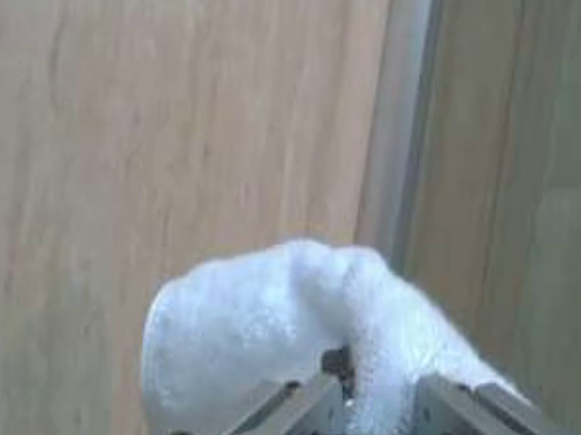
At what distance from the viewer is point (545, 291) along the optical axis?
22.26 inches

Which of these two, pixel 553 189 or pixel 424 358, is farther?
pixel 553 189

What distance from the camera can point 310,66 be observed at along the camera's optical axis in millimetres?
498

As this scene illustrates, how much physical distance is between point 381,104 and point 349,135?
0.060m

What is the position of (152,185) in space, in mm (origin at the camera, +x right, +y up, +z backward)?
(-82, 15, -384)

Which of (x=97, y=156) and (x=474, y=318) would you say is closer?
(x=97, y=156)

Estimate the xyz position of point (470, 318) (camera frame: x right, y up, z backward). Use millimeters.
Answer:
(175, -73, -604)

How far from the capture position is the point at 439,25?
60.8 cm

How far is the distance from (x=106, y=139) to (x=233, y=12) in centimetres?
11.2

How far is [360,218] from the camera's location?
2.042 feet

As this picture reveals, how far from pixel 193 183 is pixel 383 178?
0.854 ft

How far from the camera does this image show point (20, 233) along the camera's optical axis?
31.9 centimetres

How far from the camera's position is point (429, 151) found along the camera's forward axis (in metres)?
0.621

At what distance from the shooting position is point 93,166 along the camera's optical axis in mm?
346

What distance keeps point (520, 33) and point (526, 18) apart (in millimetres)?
12

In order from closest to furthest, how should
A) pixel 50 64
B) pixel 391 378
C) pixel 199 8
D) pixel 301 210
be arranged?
pixel 391 378, pixel 50 64, pixel 199 8, pixel 301 210

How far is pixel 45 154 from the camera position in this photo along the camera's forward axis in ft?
1.055

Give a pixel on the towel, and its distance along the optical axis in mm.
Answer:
(287, 328), 189 mm
